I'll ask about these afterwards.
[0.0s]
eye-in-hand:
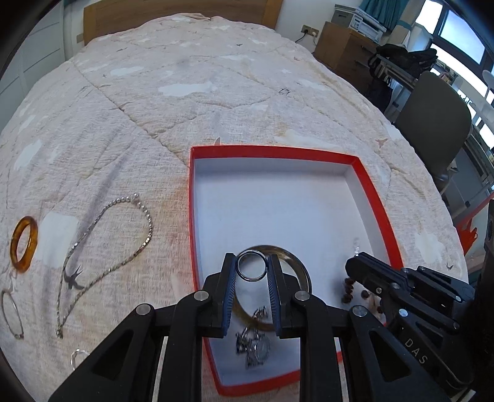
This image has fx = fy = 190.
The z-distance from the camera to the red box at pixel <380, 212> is 7.4 inches.
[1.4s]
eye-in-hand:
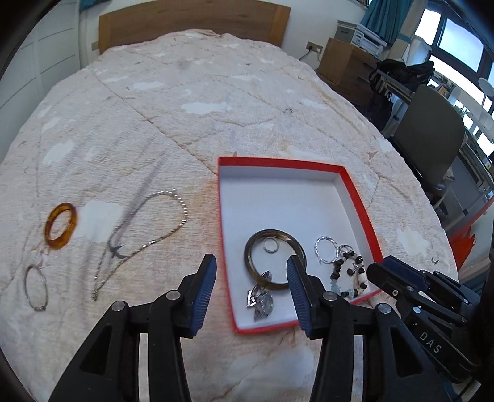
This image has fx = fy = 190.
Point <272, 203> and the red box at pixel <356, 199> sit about 5.3 inches from each other.
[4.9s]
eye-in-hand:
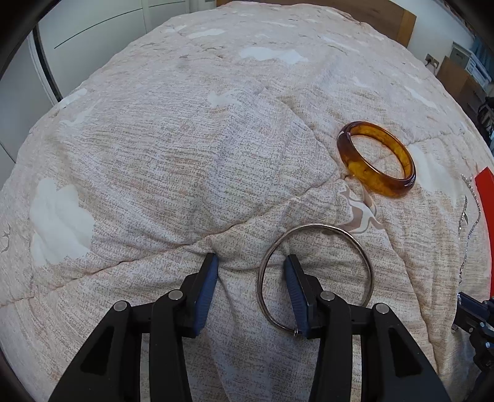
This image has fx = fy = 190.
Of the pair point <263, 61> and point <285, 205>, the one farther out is point <263, 61>.
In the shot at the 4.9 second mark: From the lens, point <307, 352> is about 2.9 inches away.
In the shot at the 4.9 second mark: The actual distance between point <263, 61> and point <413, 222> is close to 9.7 inches.
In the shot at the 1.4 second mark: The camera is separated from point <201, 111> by 14.8 inches.
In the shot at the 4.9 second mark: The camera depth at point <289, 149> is 4.5 inches.
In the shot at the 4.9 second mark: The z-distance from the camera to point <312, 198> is 4.0 inches.
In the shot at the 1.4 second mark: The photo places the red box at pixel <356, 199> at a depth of 10.4 inches.
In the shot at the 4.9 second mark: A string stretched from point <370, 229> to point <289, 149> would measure 2.8 inches.
